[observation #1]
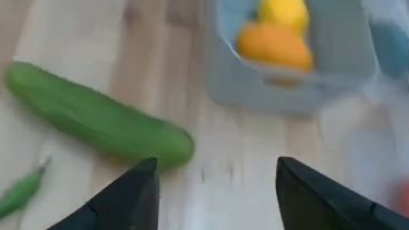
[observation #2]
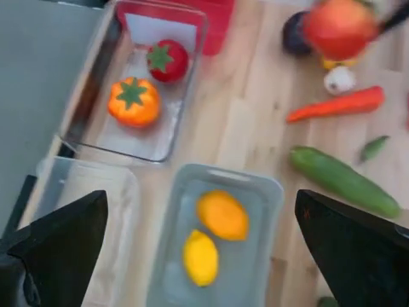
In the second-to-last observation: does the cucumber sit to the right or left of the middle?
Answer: Left.
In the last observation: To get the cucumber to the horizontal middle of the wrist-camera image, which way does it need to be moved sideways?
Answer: Left.
